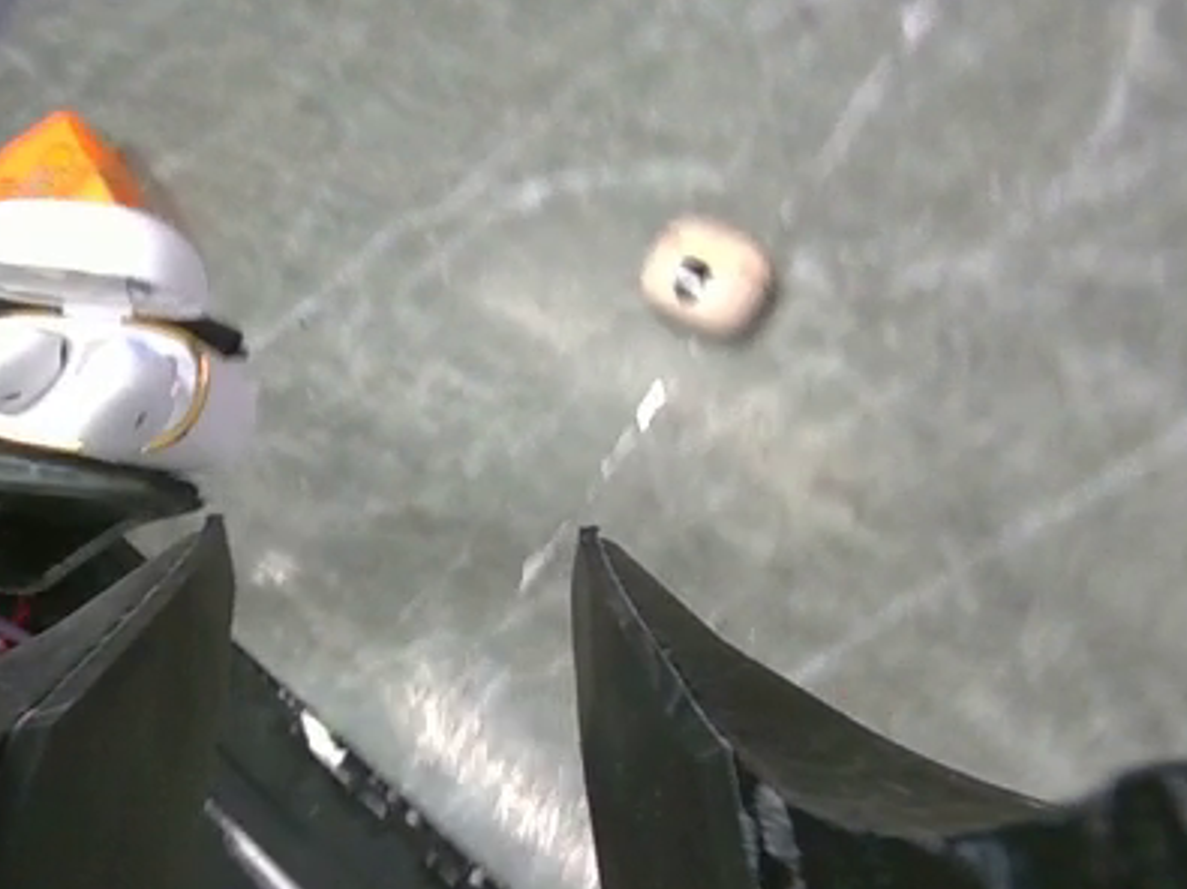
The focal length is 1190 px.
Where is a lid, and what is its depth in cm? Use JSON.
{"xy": [70, 256], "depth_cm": 19.1}
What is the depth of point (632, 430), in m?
0.53
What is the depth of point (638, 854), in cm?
10.1
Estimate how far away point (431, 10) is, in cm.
63.5
